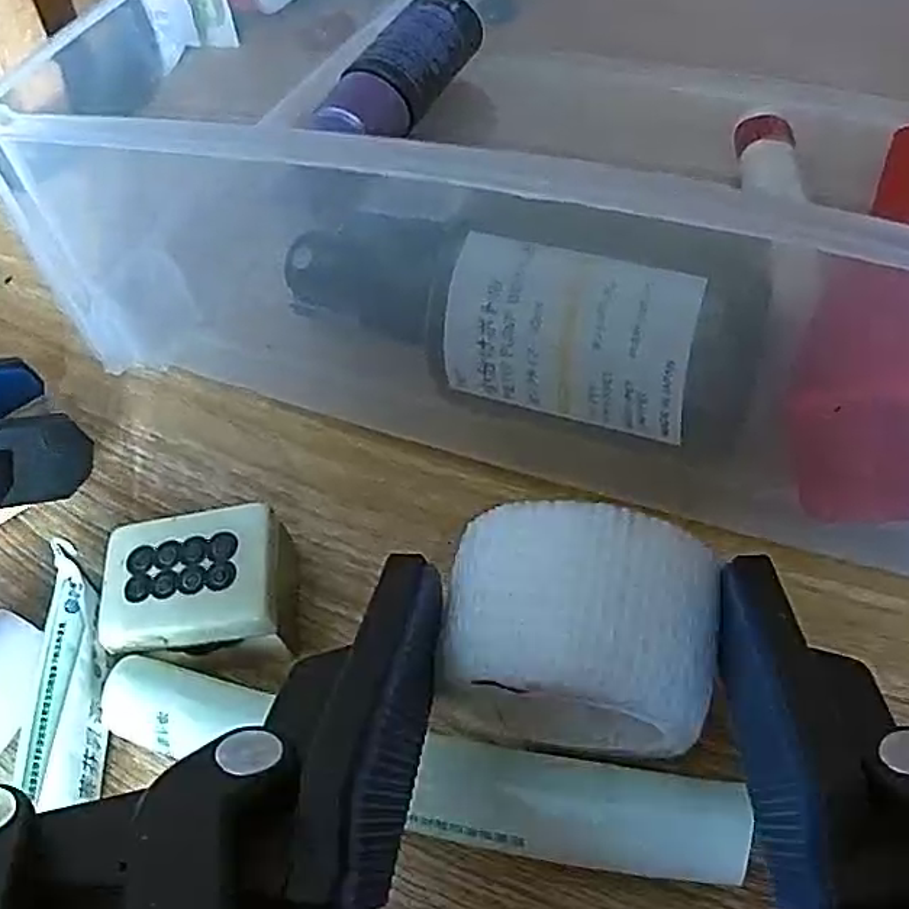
**Question:** Treated as a south-up map, would the white bandage roll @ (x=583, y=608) lie to the north of the pale tube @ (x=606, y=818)?
**Answer:** No

**Question:** Suppose the pale tube moved straight down the image without any sideways drift. Would it end up in the right half of the frame?
**Answer:** Yes

**Question:** Is the horizontal gap from the pale tube to the left edge bigger than half the image width?
**Answer:** Yes

